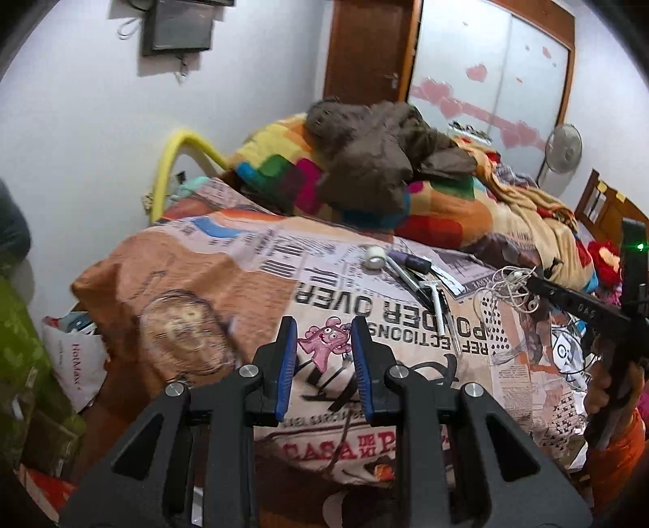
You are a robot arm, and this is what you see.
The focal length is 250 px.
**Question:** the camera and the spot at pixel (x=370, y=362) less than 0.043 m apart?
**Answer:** No.

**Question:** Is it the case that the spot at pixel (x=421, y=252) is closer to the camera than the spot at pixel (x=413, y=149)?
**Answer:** Yes.

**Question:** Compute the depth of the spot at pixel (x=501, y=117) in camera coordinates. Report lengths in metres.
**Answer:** 1.504 m.

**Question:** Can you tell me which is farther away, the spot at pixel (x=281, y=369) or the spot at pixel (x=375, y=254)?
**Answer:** The spot at pixel (x=375, y=254).

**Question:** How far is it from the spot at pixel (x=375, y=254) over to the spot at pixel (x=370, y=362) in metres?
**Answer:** 0.343 m.

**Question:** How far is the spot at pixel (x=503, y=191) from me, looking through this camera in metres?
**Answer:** 0.654 m.

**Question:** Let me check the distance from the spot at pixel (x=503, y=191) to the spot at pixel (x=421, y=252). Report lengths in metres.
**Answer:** 0.479 m.

